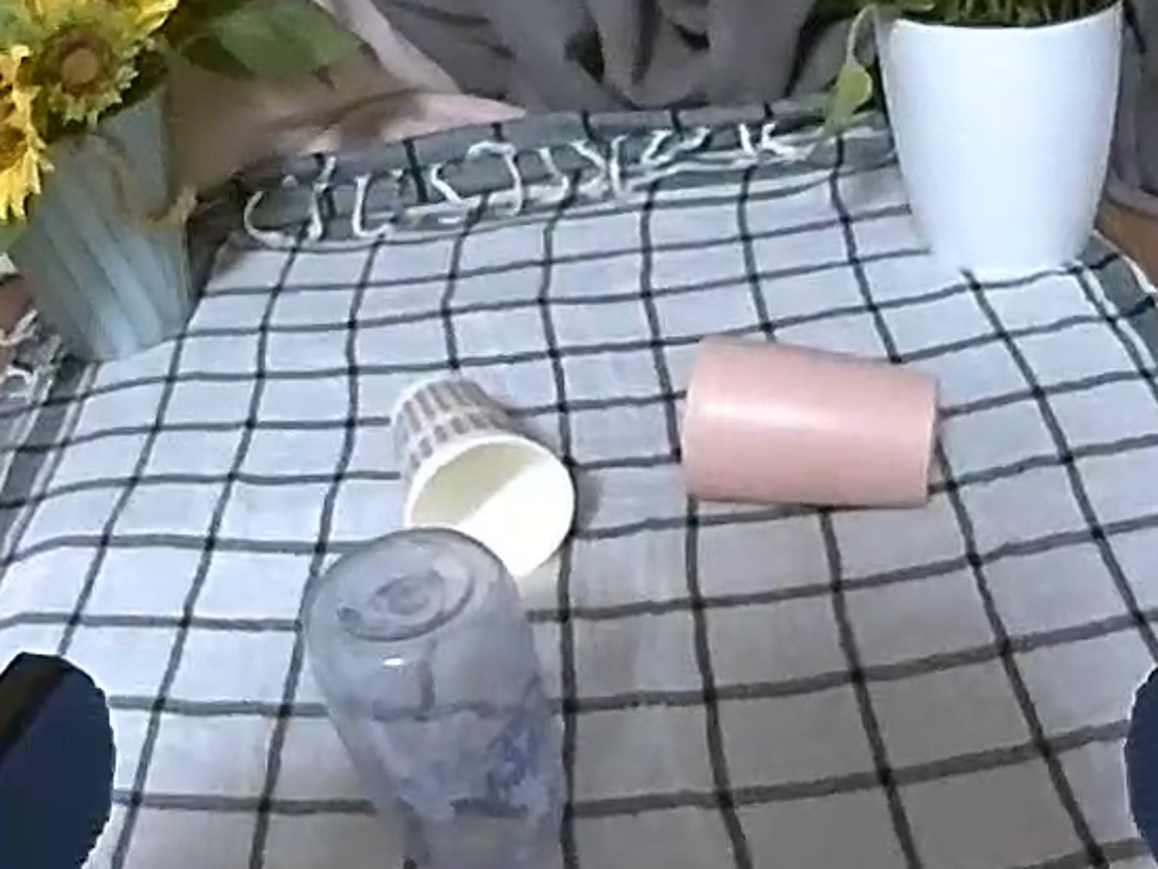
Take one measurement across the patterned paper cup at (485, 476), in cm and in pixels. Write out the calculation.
Real size ≈ 9.1 cm
Opposite edges: (390, 431), (574, 519)
Apparent size = √((574 − 390)² + (519 − 431)²) = 204 px
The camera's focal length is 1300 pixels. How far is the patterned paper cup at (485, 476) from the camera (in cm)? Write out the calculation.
Depth = focal length × real size / apparent size = 1300 × 9.1 / 204 = 58.0 cm
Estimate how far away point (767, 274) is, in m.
0.764
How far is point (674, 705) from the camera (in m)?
0.486
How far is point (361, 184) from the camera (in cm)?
88.8
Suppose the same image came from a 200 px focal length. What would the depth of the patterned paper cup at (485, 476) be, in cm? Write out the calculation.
Depth = focal length × real size / apparent size = 200 × 9.1 / 204 = 8.9 cm
